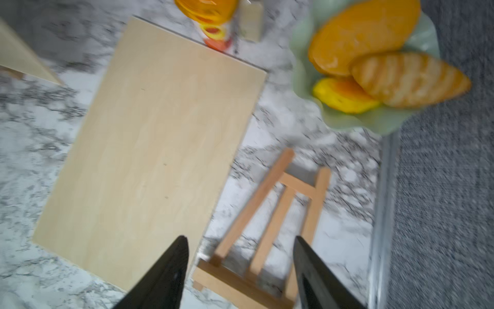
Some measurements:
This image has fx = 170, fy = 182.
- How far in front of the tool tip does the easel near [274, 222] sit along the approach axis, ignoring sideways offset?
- 15.7 cm from the fingertips.
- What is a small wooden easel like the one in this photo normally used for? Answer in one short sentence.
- It is used to hold up a picture, canvas or sign for display.
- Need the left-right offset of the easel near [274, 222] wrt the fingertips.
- Probably 5.8 cm to the right.
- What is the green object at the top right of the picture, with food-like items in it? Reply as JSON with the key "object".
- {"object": "bowl"}
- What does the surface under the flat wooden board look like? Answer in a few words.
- White and grey marble-patterned surface
